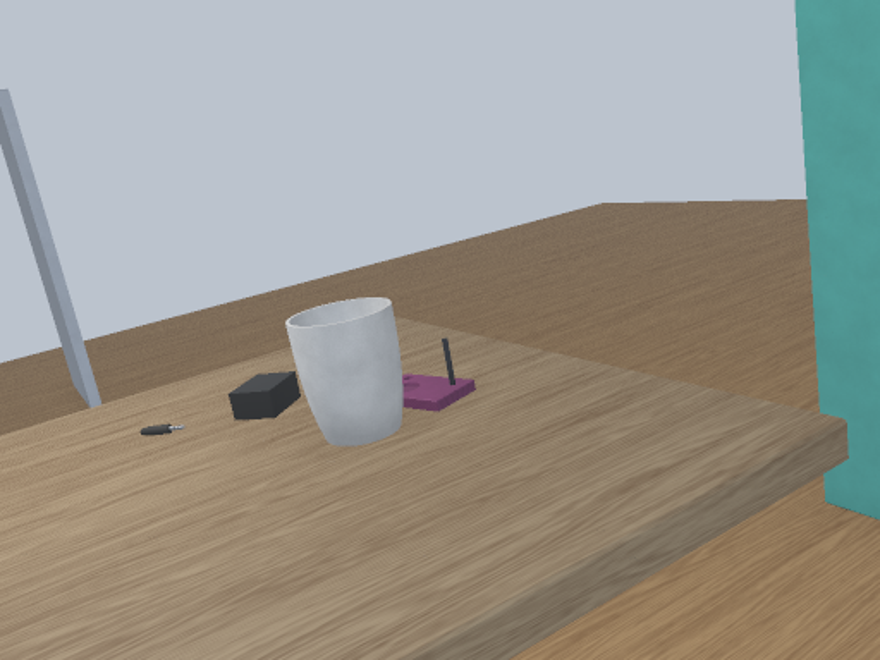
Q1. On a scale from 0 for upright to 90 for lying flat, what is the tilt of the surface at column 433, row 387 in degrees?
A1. About 90°

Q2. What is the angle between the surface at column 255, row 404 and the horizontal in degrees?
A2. About 90°

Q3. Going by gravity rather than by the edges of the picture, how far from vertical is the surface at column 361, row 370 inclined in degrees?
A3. About 3°

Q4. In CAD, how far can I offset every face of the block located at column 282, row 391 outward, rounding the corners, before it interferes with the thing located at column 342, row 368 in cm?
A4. About 7.1 cm

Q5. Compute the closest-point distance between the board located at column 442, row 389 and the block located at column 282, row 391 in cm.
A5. About 8.2 cm

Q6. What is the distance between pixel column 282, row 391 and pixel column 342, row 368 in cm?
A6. About 15.8 cm

